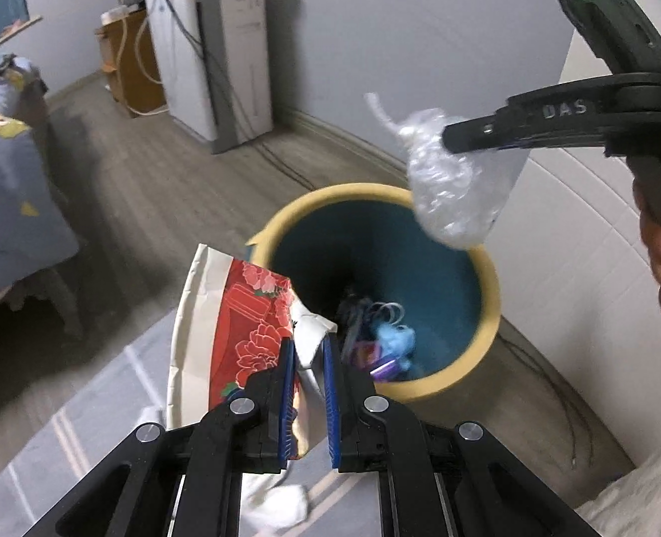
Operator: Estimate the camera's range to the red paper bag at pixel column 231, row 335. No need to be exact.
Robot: 0.12 meters.
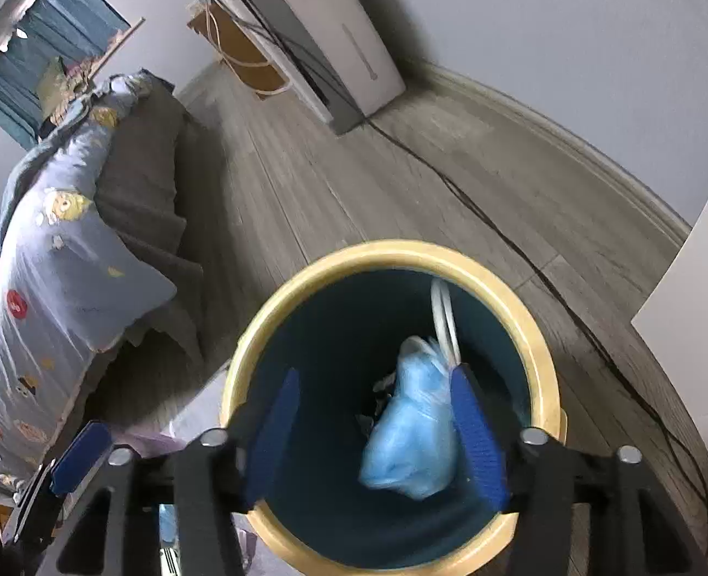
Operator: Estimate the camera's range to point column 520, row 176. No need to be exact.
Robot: 0.52 meters.
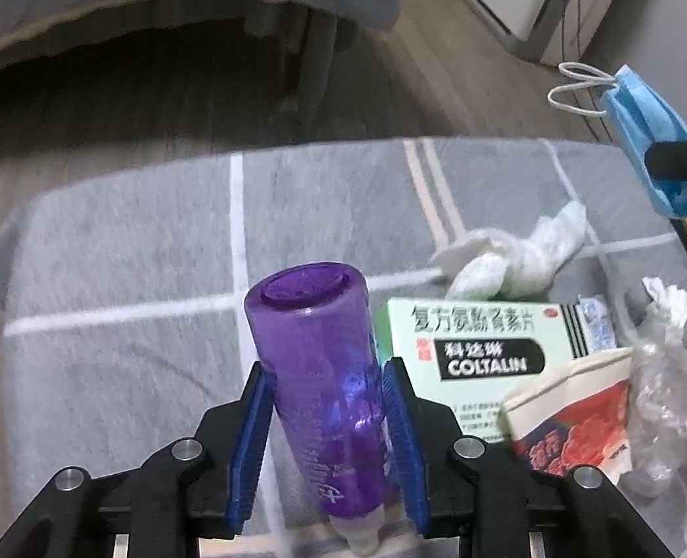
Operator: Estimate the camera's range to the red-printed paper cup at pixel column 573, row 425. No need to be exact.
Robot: 0.16 meters.
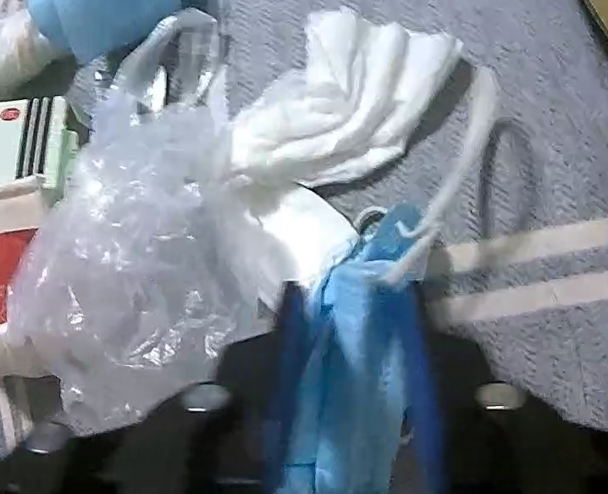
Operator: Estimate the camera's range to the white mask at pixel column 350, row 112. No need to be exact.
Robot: 0.15 meters.
